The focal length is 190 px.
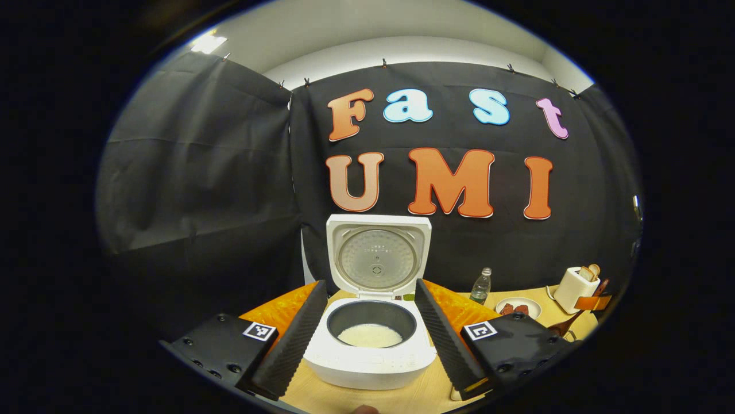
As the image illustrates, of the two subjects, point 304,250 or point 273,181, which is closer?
point 273,181

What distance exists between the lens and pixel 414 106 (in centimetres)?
71.0

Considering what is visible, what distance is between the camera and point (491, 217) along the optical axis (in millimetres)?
606

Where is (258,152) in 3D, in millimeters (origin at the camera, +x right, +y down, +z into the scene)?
(-552, -330, 783)

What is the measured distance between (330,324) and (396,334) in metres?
0.188

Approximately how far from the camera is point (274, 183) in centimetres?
89.0

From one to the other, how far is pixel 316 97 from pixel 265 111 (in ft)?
1.143

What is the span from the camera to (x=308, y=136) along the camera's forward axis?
1.000 meters

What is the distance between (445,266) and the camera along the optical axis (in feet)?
2.303

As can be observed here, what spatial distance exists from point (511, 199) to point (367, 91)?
0.929 m

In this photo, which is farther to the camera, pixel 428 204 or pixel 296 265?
pixel 296 265

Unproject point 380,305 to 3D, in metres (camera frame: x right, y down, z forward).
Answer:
(0.040, 0.296, 0.435)

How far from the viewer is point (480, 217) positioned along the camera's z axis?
630mm

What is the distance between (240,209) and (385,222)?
66.0 centimetres

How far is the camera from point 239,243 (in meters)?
0.645

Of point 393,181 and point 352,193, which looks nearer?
point 393,181

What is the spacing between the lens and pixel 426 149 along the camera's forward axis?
0.702 meters

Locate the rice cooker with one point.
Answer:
(370, 356)
